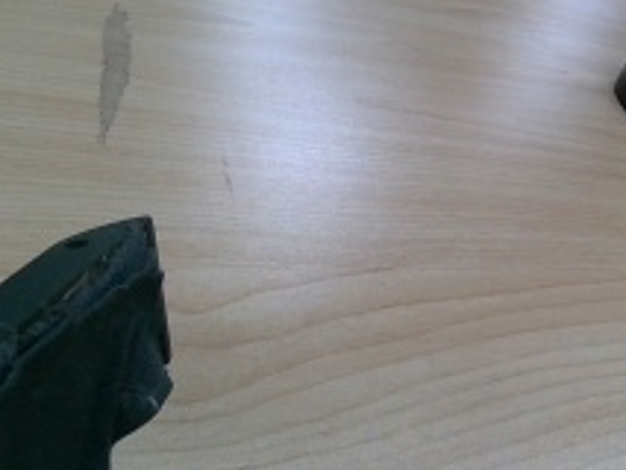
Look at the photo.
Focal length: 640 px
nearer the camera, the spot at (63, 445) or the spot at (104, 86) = spot at (63, 445)
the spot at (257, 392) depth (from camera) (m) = 0.147
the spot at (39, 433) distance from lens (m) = 0.067
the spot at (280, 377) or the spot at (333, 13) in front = spot at (280, 377)
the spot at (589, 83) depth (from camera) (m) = 0.336
